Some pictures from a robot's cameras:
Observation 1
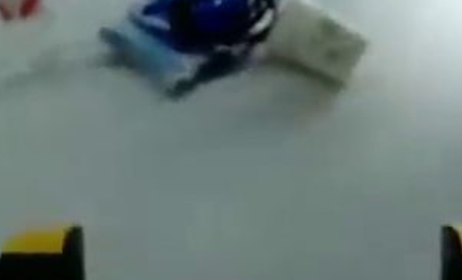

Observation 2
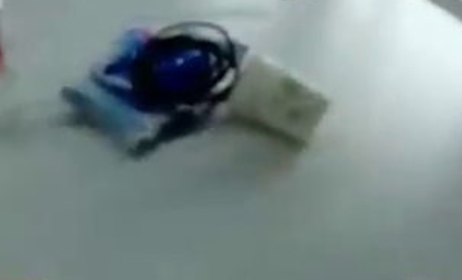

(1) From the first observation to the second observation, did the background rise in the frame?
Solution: no
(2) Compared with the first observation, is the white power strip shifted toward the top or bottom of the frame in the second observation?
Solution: bottom
